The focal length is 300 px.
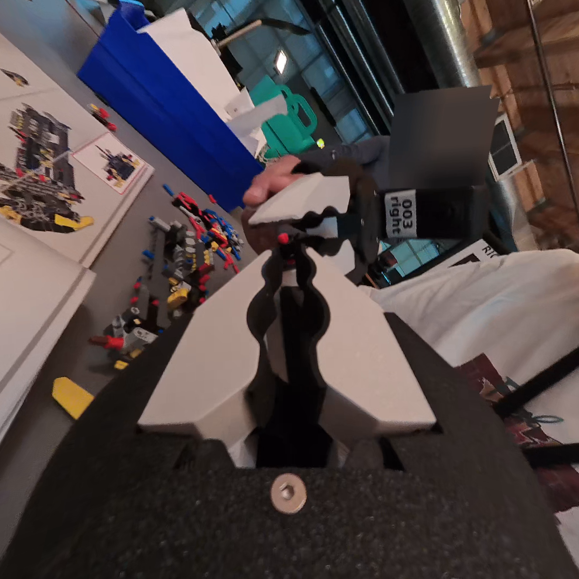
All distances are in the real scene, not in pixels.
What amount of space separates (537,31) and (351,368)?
3561mm

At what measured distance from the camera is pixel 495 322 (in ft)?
1.15

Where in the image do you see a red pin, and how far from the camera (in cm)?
[283,237], 14.0 cm

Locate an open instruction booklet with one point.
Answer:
[15,170]

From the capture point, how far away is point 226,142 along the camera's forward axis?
450mm

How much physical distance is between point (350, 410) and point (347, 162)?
0.621ft

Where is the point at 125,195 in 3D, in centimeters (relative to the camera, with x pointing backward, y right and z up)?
(-29.7, -16.3, 9.4)

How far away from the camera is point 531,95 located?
3.50 m

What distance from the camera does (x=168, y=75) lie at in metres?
0.38

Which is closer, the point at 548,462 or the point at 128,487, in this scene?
the point at 128,487

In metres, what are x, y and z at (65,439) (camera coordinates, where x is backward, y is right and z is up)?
(-0.063, -0.046, -0.031)

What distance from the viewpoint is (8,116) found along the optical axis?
228mm

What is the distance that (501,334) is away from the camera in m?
0.34

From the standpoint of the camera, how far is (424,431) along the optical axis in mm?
64

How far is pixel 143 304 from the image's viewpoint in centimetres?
20.9

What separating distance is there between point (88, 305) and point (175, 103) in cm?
34.2

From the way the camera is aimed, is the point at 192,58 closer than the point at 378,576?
No

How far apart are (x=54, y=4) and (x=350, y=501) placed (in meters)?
0.72

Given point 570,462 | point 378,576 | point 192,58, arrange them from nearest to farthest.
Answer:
point 378,576 → point 570,462 → point 192,58
